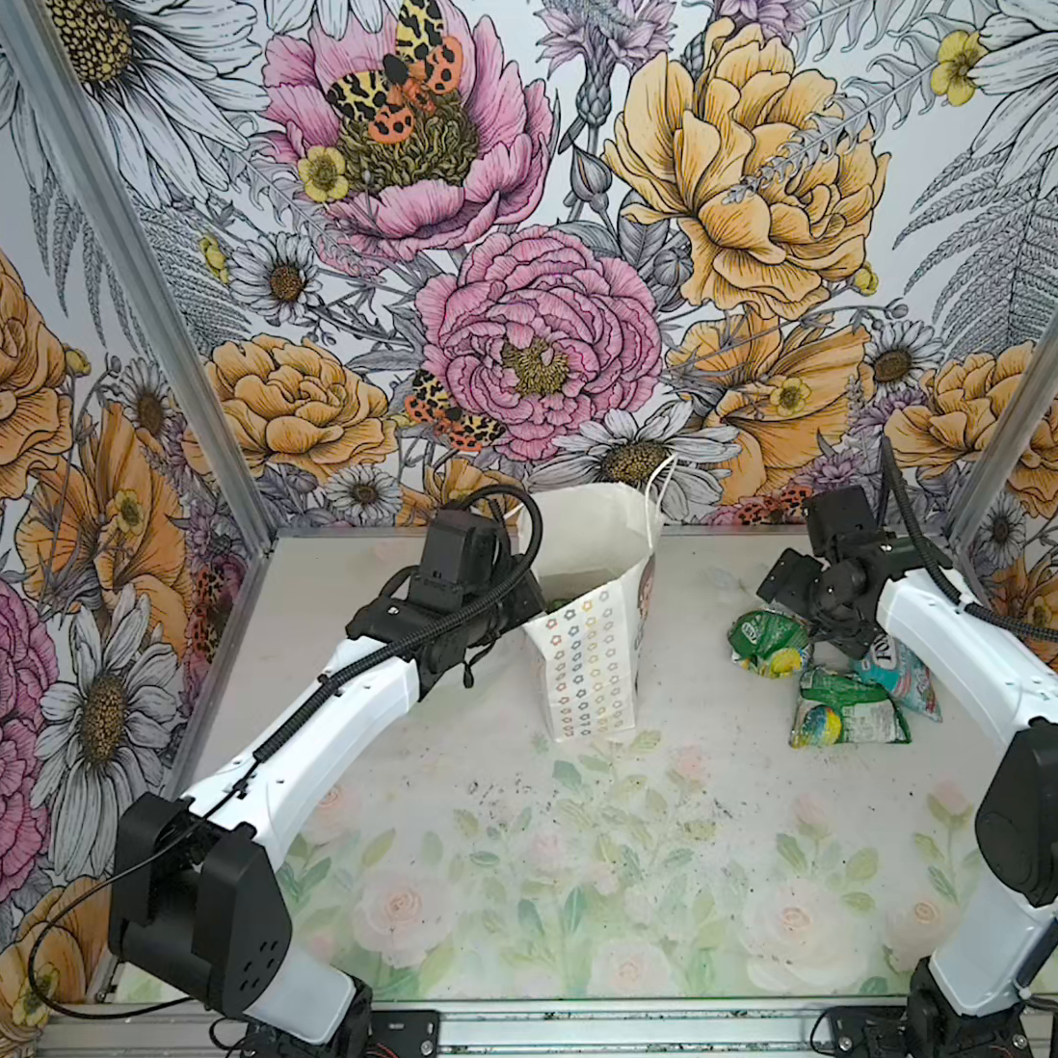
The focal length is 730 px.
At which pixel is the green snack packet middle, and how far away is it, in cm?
(868, 715), 95.5 cm
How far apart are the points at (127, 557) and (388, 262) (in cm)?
49.3
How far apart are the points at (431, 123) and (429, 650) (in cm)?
61.6
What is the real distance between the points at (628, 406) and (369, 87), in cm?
49.9
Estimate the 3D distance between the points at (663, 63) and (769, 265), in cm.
26.3
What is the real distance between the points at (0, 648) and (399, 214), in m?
0.642
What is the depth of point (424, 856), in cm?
89.3
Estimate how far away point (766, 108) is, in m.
0.807
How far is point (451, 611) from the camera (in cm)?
63.3
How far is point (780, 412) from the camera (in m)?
1.102
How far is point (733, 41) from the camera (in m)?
0.762
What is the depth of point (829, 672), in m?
0.988
